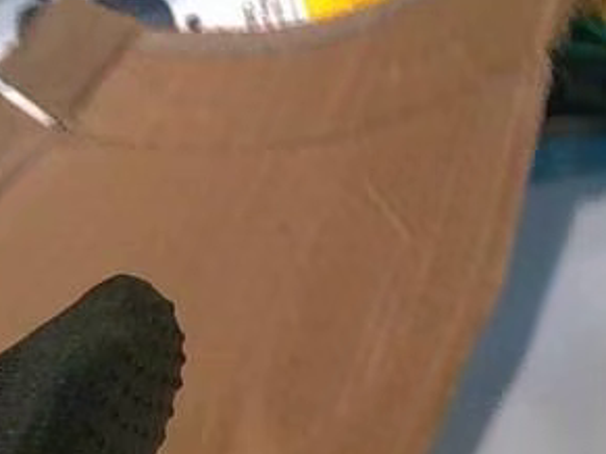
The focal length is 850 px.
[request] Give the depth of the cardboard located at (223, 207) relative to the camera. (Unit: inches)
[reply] Estimated at 8.5in.
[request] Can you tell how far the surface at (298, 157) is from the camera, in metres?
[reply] Its depth is about 0.214m.
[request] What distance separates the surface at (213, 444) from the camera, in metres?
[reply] Somewhere near 0.169m.
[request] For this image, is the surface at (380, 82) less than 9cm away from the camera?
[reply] No
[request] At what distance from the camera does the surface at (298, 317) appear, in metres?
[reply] Maybe 0.178m.
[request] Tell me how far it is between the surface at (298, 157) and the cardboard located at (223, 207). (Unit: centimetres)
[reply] Roughly 2.3cm in a straight line.
